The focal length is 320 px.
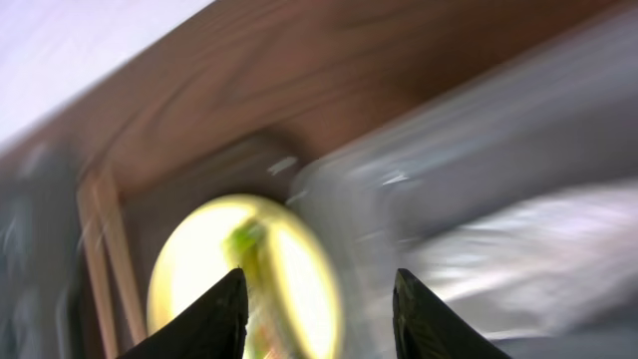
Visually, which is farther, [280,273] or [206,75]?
[206,75]

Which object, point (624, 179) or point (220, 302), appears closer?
point (220, 302)

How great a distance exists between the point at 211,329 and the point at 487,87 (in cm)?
22.0

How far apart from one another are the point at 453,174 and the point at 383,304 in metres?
0.104

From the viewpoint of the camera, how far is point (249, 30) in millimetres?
296

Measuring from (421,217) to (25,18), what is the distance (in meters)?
0.372

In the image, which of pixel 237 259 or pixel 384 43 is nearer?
pixel 384 43

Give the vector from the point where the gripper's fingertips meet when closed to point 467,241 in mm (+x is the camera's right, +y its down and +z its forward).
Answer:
(100, 7, 117)

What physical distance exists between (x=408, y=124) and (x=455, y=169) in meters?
0.045

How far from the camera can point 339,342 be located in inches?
9.46

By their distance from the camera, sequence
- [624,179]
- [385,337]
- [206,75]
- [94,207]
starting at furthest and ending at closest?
[94,207], [206,75], [385,337], [624,179]

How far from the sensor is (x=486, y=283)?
0.206m

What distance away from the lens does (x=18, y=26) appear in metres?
0.288

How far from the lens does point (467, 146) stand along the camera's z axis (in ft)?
0.709

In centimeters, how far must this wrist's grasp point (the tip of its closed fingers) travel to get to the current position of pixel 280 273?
17.7

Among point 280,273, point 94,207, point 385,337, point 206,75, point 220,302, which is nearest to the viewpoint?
point 220,302

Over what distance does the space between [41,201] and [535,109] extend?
0.538 m

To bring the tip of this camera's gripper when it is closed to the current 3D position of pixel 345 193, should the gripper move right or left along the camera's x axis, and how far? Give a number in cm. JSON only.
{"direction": "right", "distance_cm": 2.2}

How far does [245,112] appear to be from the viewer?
0.960ft

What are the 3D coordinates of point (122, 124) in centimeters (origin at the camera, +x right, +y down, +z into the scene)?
(-21.8, -6.1, 36.1)

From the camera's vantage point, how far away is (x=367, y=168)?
241 mm

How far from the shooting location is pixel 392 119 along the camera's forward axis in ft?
0.781

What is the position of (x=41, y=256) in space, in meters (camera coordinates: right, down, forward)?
(-0.336, 0.096, 0.392)

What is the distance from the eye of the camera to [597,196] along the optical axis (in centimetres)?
18.5

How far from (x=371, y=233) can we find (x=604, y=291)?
0.448ft

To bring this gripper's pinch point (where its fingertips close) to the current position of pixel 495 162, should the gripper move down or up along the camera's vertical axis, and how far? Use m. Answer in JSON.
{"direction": "up", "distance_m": 0.045}

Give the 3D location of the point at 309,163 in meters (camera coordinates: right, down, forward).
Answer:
(-0.005, -0.012, 0.262)
